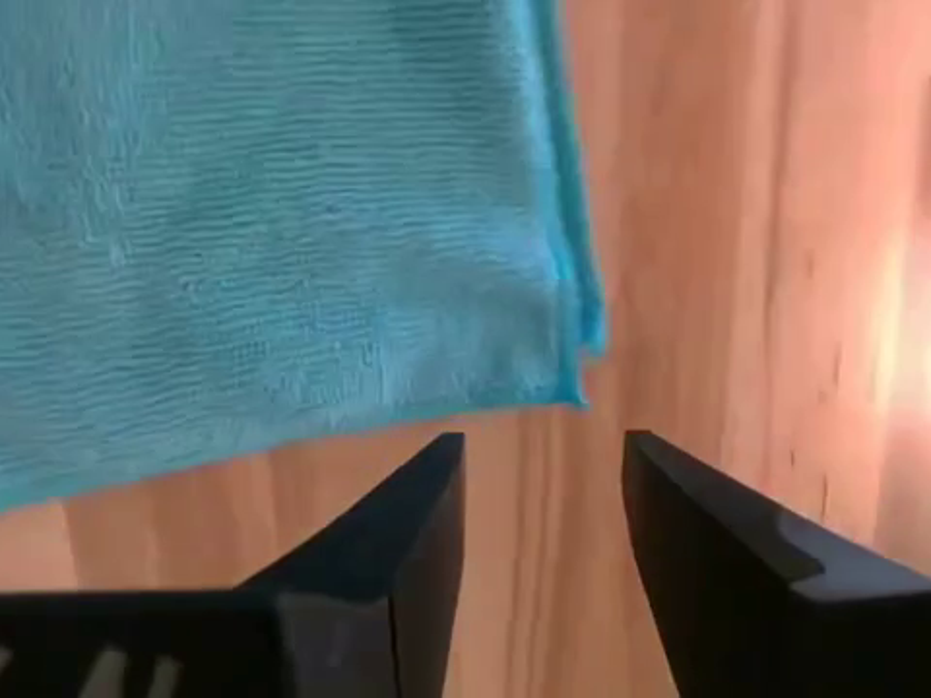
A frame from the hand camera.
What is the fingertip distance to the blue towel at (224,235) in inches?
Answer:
3.3 inches
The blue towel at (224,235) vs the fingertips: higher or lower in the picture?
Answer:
higher
